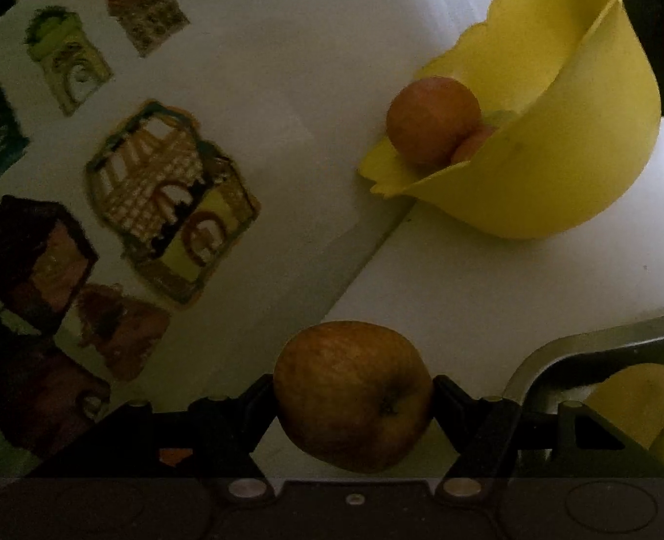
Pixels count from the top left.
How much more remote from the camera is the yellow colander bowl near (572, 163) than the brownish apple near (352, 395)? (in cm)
approx. 2 cm
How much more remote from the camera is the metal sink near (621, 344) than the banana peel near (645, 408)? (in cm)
approx. 4 cm
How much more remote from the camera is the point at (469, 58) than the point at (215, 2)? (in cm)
approx. 8 cm
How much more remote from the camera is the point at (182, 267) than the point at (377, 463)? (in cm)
approx. 8 cm
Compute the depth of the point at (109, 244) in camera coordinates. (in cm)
approx. 17 cm
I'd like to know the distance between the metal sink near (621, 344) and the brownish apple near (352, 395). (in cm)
approx. 13 cm
